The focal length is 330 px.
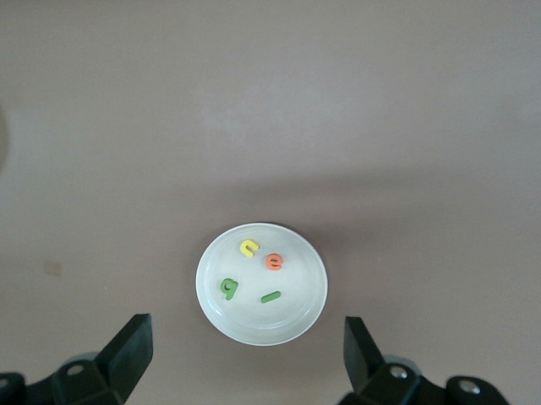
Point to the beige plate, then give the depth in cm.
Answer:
[253, 322], 51.9 cm

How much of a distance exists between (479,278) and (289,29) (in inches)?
18.13

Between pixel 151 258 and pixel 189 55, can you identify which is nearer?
pixel 189 55

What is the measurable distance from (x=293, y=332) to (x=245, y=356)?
100mm

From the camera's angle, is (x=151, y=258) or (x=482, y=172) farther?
(x=151, y=258)

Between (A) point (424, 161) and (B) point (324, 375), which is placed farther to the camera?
(B) point (324, 375)

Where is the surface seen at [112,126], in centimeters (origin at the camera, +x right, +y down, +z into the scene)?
(-23.9, -11.6, 48.4)

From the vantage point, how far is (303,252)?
0.49m

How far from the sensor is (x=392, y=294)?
504 millimetres

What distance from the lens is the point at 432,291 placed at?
0.50 meters

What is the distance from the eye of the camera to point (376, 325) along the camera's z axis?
1.687ft

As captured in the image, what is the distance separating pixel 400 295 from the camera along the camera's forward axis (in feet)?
1.65

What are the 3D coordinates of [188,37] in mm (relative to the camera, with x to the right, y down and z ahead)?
(-117, -234, 455)

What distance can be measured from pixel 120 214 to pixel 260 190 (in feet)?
0.73

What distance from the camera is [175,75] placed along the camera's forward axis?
18.33 inches

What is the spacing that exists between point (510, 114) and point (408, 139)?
142 mm

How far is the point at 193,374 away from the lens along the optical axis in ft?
1.81

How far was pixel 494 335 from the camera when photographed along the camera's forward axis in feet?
1.65
